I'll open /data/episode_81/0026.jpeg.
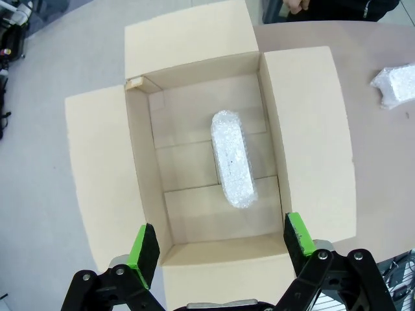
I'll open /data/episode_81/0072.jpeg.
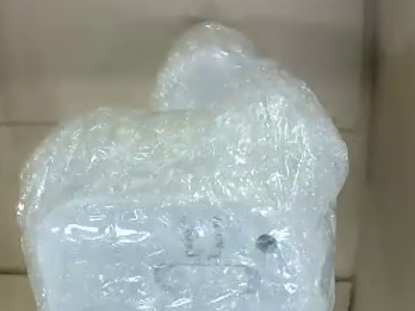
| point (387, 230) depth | 232 mm |
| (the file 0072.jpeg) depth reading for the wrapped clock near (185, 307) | 118 mm |
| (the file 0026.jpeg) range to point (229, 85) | 461 mm |
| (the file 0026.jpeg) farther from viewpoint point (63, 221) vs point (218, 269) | Point (63, 221) |
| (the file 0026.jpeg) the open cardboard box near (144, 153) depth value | 439 mm |
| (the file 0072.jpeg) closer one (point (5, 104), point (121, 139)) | Point (121, 139) |
